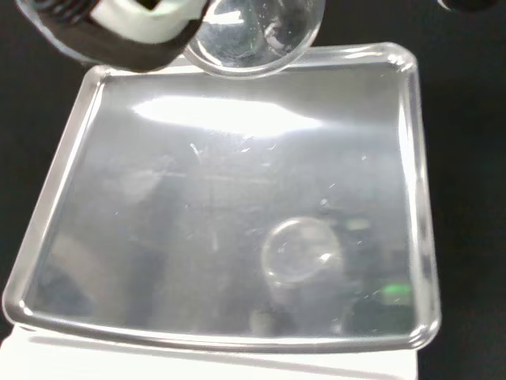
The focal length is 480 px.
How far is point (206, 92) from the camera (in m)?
0.270
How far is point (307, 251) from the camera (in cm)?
21.1
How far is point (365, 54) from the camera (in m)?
0.259
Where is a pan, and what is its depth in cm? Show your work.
Position in the image: (236, 198)
Opposite edges: (33, 215), (427, 195)
Apparent size = sqrt((427 - 33)^2 + (215 - 195)^2) = 395 px
Real size ≈ 19.0 cm
Distance from the camera = focal length * real size / apparent size = 480 * 19.0 / 395 = 23.1 cm
